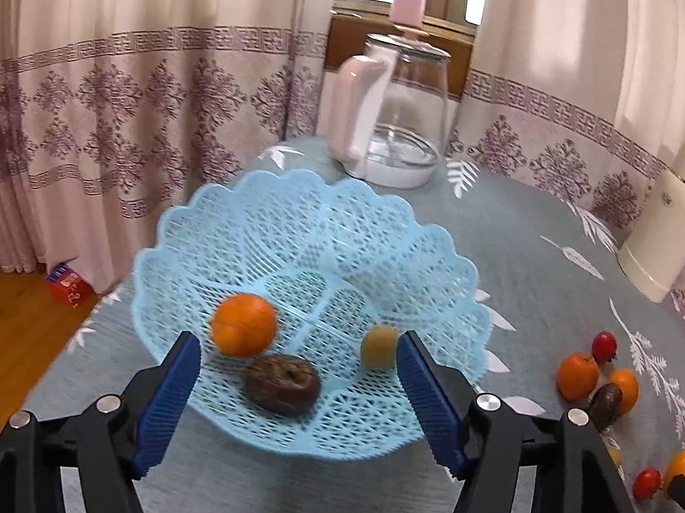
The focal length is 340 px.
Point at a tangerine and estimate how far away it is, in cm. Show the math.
Location: (243, 325)
Edge pixels: (209, 325), (277, 325)
Span in pixels = 277 - 209 = 68 px
Physical span: about 3.9 cm
Distance from the camera = focal length * physical span / span in pixels = 340 * 3.9 / 68 = 19.5 cm
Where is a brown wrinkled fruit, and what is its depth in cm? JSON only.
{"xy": [281, 384], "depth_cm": 15.8}
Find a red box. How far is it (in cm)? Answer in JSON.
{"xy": [69, 287], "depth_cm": 103.2}
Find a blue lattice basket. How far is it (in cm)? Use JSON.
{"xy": [245, 232], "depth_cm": 25.5}
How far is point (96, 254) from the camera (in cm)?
100.7
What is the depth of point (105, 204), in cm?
88.2
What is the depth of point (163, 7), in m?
0.512
